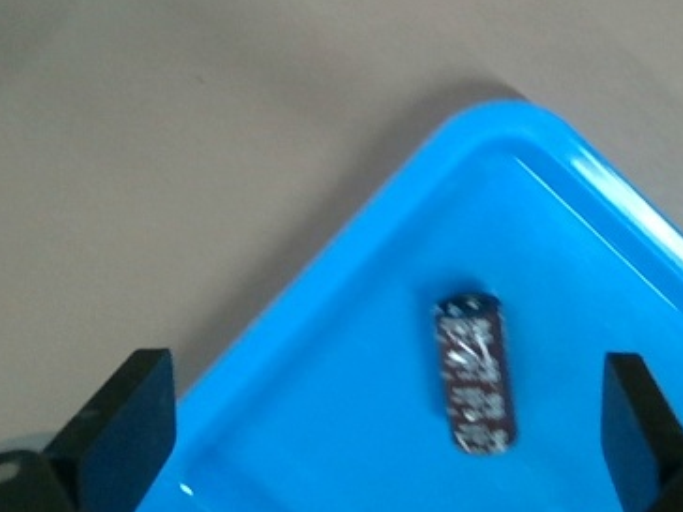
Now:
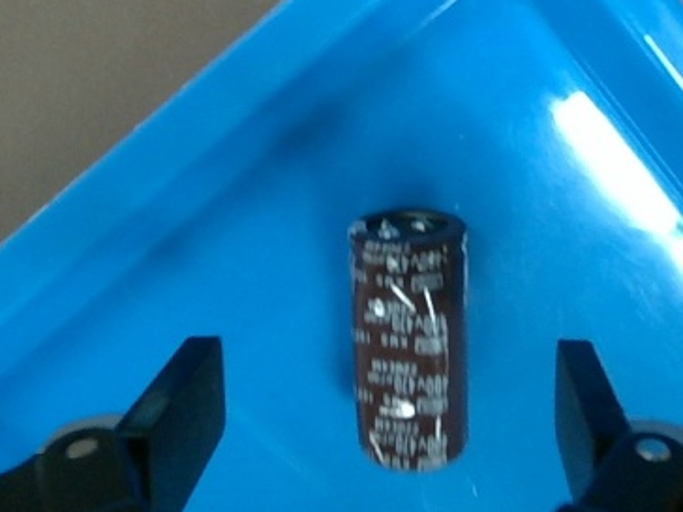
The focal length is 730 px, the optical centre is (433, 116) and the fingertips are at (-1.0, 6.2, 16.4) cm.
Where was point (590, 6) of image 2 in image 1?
[561, 173]
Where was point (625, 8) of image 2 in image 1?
[581, 174]
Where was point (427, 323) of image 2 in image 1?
[485, 363]
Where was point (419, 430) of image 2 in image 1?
[488, 429]
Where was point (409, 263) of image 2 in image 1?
[470, 328]
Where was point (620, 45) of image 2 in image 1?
[582, 194]
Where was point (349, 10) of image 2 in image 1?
[419, 191]
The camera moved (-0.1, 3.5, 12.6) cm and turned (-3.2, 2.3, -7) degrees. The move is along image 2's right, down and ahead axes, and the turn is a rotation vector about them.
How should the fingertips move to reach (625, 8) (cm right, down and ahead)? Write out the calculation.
Same point in image 1: (581, 174)
Lens distortion: small
With the camera's turn undone = (581, 174) rotated by (3.2, -2.3, 7) degrees = (545, 149)
Parallax in y = 149 − 8 = 141 px
Pixels from centre = 149 − 116 = 33 px
Depth = (focal length × move down − pixels from centre × move ahead) / parallax = (730 × 3.5 − 33 × 12.6) / 141 = (2555 − 415.8) / 141 = 2139.2 / 141 = 15.2 cm
Right of the camera = (x − centre x) × depth / focal length = (625 − 433) × 15.2 / 730 = 4.0 cm
Down from the camera = (y − centre y) × depth / focal length = (8 − 116) × 15.2 / 730 = -2.2 cm
Offset = (right, down, depth) − fingertips = (4.0, -2.2, 15.2) − (-1.0, 6.2, 16.4) = (5.0, -8.4, -1.2) cm
Would the fingertips close on that exact spot? no
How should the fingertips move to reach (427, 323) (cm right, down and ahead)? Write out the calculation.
Same point in image 1: (485, 363)
Lens distortion: small
With the camera's turn undone = (485, 363) rotated by (3.2, -2.3, 7) degrees = (428, 321)
Parallax in y = 321 − 323 = -2 px, too small to triangulate
Estimated depth ≈ 17.5 cm
Right of the camera = (x − centre x) × depth / focal length = (427 − 433) × 17.5 / 730 = -0.1 cm
Down from the camera = (y − centre y) × depth / focal length = (323 − 116) × 17.5 / 730 = 5.0 cm
Offset = (right, down, depth) − fingertips = (-0.1, 5.0, 17.5) − (-1.0, 6.2, 16.4) = (0.9, -1.2, 1.1) cm
Would the fingertips close on that exact spot? maybe
